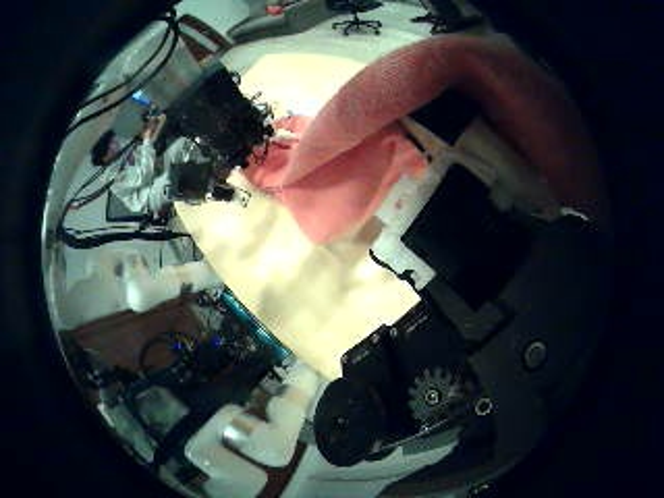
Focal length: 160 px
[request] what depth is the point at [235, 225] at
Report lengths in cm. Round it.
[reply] I'd estimate 39 cm.
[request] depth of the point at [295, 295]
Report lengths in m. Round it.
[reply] 0.36 m from the camera.
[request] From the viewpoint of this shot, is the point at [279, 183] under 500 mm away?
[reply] yes
